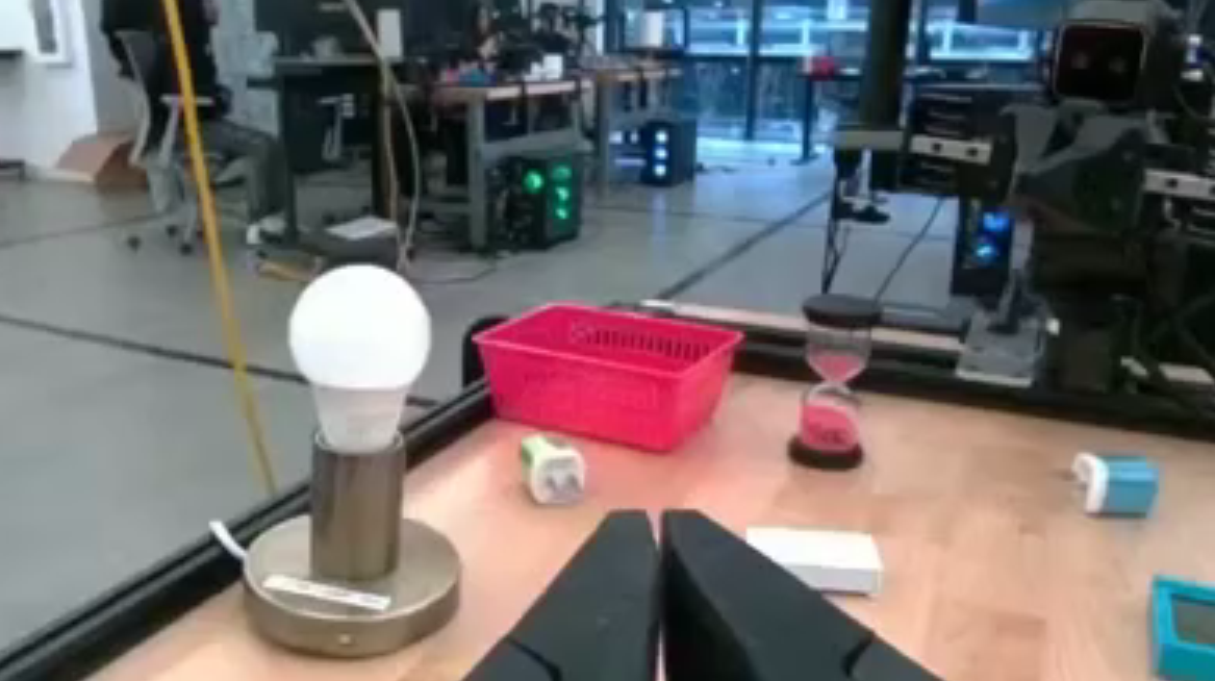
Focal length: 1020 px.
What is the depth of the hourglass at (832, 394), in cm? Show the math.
Physical size ≈ 10.6 cm
Edge pixels: (824, 468), (843, 294)
Apparent size = √((843 - 824)² + (468 - 294)²) = 175 px
Distance from the camera = focal length × physical size / apparent size = 1020 × 10.6 / 175 = 61.8 cm
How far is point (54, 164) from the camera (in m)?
5.96
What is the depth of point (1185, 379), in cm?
70.8
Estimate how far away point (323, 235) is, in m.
4.24
